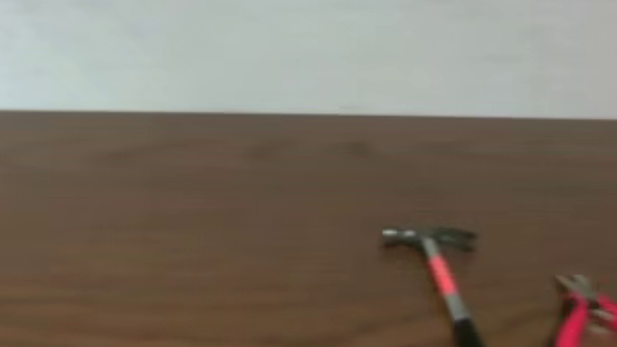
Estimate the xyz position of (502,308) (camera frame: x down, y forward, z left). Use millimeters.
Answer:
(85, 372, -122)

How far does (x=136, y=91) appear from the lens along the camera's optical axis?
583 mm

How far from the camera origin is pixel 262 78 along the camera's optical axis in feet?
1.94

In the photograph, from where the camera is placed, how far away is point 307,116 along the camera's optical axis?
618mm

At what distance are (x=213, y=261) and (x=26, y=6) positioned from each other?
31.8 centimetres

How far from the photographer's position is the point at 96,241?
409 millimetres

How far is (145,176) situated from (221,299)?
0.562 feet

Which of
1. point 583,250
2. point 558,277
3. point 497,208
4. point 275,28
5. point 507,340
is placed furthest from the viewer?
point 275,28

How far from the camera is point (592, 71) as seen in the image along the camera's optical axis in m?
0.62

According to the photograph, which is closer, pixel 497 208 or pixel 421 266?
pixel 421 266

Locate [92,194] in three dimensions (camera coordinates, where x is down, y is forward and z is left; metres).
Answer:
(0.017, 0.465, 0.175)

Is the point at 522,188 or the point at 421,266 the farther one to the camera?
the point at 522,188

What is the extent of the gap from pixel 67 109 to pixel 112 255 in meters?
0.25

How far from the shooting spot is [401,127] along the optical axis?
1.998 feet

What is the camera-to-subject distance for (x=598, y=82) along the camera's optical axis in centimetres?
62.6

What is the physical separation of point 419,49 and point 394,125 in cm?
7.9

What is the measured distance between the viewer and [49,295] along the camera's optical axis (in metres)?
0.36

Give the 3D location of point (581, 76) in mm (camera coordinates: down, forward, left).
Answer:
(-99, 620, -281)

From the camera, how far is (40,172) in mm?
489

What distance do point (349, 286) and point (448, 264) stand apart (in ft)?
0.25

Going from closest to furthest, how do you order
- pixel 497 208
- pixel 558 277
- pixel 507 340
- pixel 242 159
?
pixel 507 340 < pixel 558 277 < pixel 497 208 < pixel 242 159

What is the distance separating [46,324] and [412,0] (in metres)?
0.42

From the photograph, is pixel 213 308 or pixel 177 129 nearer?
pixel 213 308
